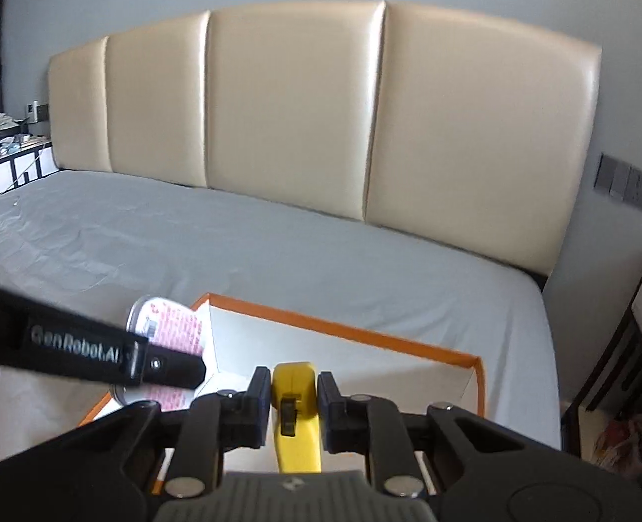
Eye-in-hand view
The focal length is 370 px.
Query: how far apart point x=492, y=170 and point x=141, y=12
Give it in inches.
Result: 45.1 inches
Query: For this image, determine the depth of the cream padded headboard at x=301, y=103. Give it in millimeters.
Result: 815 millimeters
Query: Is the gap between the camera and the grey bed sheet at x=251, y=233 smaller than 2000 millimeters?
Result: yes
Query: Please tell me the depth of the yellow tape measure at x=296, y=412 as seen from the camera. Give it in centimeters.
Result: 11.5 centimeters
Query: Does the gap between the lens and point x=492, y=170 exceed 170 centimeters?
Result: no
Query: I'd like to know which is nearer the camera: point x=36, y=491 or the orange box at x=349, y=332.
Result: point x=36, y=491
